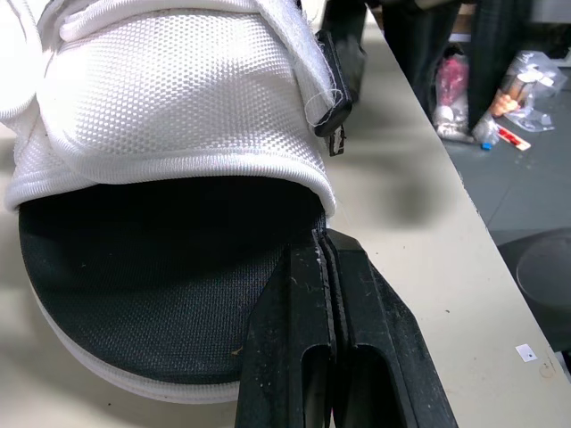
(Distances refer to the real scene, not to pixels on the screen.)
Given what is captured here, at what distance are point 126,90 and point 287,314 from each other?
63mm

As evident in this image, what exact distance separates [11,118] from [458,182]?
0.515 ft

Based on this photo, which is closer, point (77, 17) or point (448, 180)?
point (77, 17)

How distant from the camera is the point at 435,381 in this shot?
0.06 meters

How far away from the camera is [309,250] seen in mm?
76

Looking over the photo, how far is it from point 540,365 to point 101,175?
0.13m

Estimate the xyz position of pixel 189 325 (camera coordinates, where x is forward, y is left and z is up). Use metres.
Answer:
(0.089, 0.025, -0.029)

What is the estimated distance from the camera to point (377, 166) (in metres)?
0.15

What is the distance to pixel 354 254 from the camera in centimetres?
7.4

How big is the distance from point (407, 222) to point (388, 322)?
0.08 metres

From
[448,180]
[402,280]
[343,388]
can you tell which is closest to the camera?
[343,388]

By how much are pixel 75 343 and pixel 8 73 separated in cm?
7.4

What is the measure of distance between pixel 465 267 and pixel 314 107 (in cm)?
7.6

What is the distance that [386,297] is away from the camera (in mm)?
67

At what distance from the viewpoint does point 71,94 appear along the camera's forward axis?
8.8cm

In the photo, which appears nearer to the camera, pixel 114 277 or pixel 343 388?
pixel 343 388

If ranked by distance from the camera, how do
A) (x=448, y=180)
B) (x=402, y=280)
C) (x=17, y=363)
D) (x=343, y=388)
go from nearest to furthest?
(x=343, y=388), (x=17, y=363), (x=402, y=280), (x=448, y=180)

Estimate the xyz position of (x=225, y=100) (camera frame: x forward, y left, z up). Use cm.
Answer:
(8.2, 1.5, 2.6)

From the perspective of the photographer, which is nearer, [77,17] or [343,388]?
[343,388]

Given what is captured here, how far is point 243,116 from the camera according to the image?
0.08 meters

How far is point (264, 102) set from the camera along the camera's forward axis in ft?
0.28

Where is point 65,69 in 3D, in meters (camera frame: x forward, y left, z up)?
(0.095, 0.061, 0.039)

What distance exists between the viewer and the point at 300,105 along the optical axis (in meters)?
0.10
